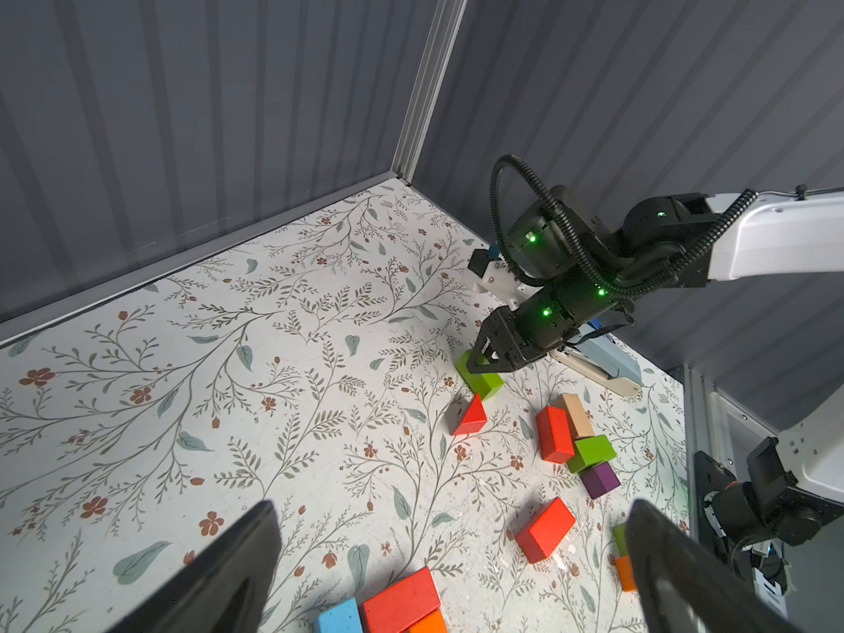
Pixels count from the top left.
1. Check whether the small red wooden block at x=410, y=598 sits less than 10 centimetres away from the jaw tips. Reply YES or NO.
NO.
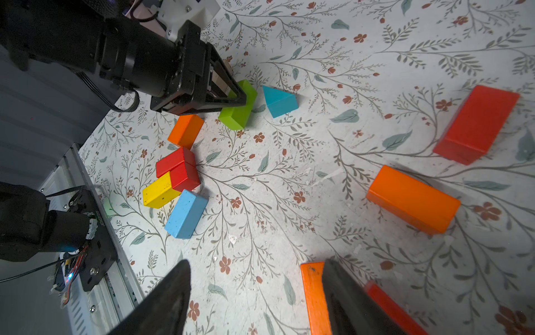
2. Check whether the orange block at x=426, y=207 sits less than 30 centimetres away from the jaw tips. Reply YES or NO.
YES.
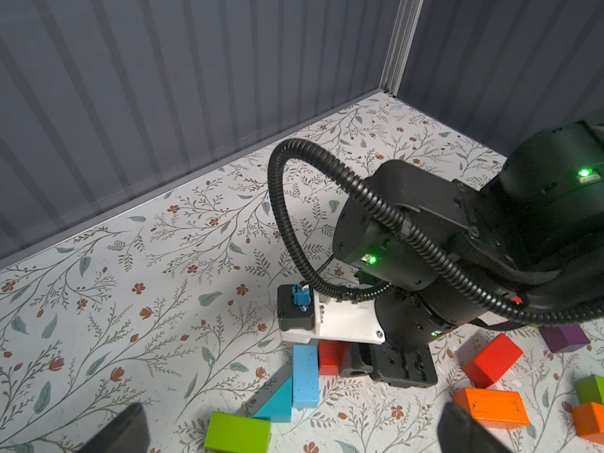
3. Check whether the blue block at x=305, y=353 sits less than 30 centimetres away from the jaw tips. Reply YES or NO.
YES.
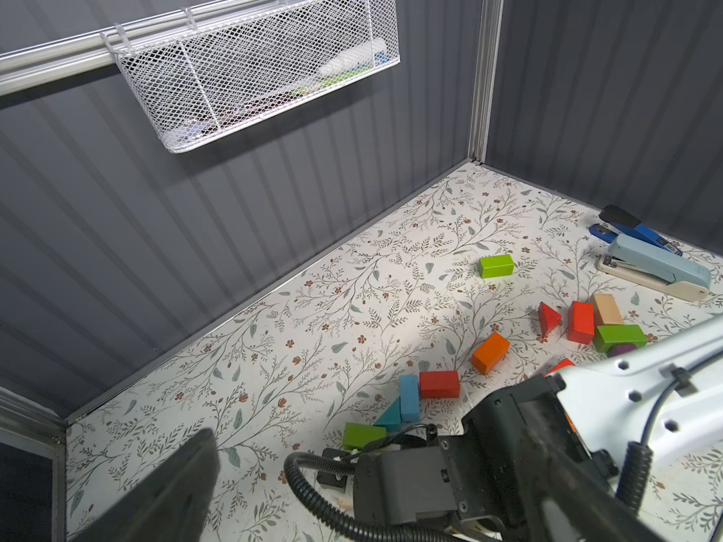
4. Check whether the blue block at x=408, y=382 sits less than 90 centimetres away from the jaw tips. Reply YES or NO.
YES.
